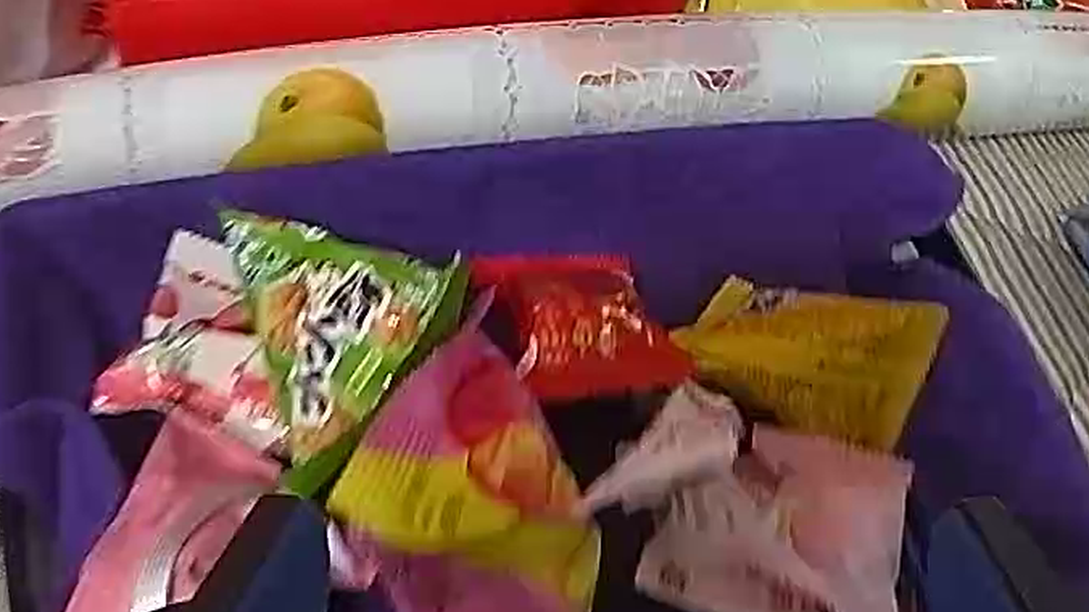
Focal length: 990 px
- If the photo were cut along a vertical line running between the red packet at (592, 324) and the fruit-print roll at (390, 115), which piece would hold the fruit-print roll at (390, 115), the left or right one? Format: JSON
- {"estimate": "left"}
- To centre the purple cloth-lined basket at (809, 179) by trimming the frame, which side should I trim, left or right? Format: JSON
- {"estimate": "left"}
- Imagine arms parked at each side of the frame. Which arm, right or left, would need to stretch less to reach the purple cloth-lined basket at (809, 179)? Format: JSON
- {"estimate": "right"}
